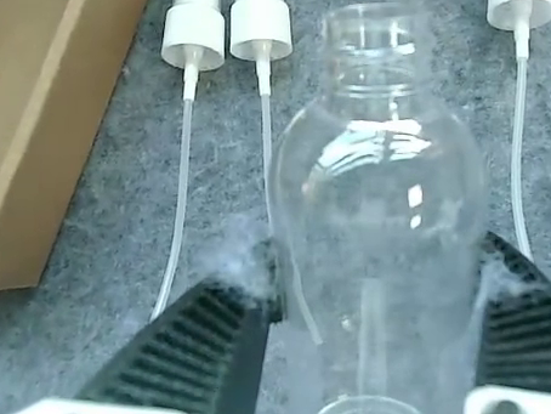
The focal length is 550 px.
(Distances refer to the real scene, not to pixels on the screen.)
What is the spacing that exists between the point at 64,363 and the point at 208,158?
0.09m

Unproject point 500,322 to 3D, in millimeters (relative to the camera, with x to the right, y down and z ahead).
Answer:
(41, 21, 99)

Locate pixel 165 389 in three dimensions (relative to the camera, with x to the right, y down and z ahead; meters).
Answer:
(-0.017, 0.029, 0.091)

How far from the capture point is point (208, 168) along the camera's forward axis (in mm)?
208

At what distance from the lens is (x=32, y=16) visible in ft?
0.74

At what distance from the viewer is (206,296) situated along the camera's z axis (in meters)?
0.11

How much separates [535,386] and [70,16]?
0.545ft

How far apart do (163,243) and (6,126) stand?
0.08m

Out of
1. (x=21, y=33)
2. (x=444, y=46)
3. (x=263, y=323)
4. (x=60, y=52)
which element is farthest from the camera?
(x=21, y=33)

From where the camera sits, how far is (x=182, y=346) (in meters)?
0.10

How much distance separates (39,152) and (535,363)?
156 millimetres

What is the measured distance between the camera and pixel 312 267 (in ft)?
0.41

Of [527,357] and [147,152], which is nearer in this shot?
[527,357]

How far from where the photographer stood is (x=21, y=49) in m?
0.22

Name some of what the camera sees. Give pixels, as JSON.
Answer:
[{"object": "clear open-necked bottle", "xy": [379, 186]}]

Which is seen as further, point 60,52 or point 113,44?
point 113,44

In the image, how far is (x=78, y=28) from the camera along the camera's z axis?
7.03 inches

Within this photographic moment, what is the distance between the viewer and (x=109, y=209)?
212 mm
